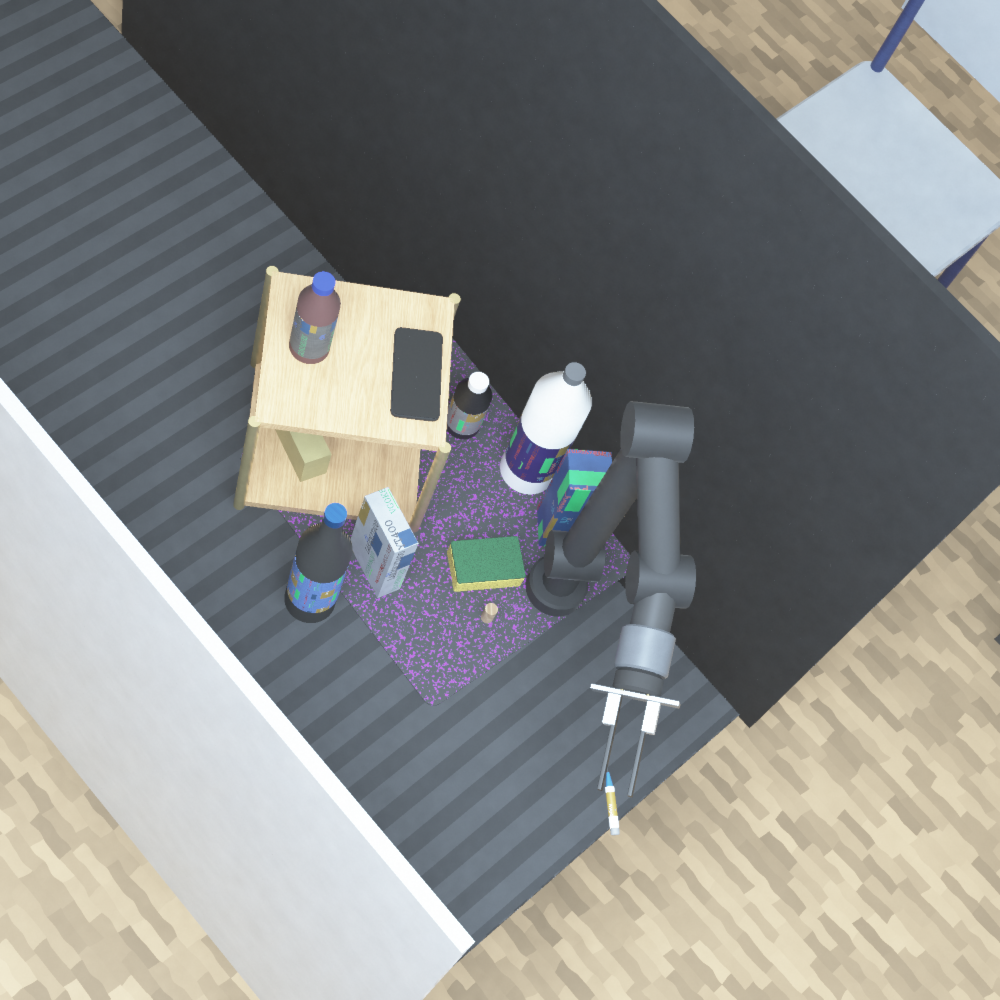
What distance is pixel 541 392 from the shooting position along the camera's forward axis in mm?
2626

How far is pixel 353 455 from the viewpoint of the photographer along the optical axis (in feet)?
9.13

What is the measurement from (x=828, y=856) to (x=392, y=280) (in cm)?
138.8

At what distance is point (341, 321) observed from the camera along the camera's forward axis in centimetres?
258.6

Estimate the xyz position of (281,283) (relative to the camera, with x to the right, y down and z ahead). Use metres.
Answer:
(-0.311, -0.308, 2.592)

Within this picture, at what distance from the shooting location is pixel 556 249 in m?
3.08

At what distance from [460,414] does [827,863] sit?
122.8 cm

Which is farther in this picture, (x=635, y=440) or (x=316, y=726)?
(x=316, y=726)

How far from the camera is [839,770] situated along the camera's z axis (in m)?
3.50

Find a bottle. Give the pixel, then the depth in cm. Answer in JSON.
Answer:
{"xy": [546, 429], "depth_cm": 265.0}

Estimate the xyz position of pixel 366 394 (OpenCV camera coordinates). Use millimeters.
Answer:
(-186, -147, 2543)

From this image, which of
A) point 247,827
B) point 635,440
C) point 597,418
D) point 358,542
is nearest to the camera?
point 635,440

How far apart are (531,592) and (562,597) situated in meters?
0.05

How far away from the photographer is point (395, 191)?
11.084ft

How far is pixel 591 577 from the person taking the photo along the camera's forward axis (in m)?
2.65

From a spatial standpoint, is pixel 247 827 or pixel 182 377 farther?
pixel 182 377

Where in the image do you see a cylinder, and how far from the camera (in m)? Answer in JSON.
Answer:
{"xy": [489, 613], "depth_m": 2.695}

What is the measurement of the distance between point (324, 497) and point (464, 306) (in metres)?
0.80

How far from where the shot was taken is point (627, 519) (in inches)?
134.13
